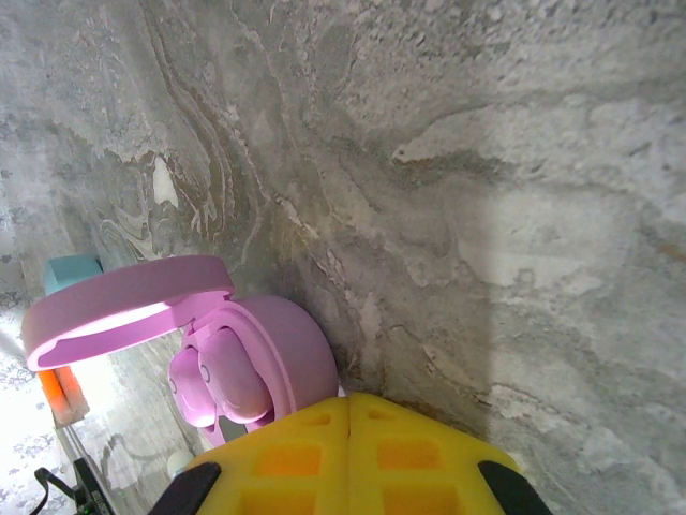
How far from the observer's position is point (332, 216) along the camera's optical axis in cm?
8.9

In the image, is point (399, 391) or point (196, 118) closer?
point (399, 391)

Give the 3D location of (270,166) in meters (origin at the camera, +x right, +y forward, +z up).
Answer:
(-0.018, 0.102, 0.022)

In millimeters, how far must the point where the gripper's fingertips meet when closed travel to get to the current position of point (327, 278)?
31

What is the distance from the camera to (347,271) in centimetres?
8.9

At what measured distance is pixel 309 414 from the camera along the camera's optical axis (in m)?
0.08

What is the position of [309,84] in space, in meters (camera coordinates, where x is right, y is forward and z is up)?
(-0.007, 0.087, 0.036)

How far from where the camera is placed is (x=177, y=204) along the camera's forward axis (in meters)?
0.15

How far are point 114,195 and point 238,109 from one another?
0.404 ft

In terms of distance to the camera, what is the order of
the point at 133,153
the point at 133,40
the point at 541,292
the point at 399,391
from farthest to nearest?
the point at 133,153 → the point at 133,40 → the point at 399,391 → the point at 541,292

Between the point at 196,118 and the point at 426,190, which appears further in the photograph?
the point at 196,118

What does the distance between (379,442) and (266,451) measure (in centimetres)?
1.9

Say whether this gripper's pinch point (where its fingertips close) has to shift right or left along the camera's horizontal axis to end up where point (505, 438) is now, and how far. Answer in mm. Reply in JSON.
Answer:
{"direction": "right", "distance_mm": 26}

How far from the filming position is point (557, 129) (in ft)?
0.18

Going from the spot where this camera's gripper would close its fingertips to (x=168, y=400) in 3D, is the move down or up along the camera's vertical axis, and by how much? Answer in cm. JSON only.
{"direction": "down", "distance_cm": 3.3}

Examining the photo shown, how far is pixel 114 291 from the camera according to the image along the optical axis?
81mm

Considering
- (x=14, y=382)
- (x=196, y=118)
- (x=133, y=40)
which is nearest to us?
(x=196, y=118)

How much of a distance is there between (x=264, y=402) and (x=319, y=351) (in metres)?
0.02

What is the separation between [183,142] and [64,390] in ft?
1.56

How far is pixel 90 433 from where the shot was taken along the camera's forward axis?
1.315 feet

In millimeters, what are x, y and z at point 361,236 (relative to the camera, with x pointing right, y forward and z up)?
(3, 84, 4)

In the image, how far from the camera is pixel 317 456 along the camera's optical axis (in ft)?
0.23

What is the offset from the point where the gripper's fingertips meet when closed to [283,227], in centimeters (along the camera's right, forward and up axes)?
(-1.6, 1.0, 4.3)

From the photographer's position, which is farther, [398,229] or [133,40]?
[133,40]

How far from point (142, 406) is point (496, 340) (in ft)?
0.76

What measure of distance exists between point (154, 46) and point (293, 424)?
5.05 inches

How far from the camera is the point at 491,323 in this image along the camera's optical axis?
0.07m
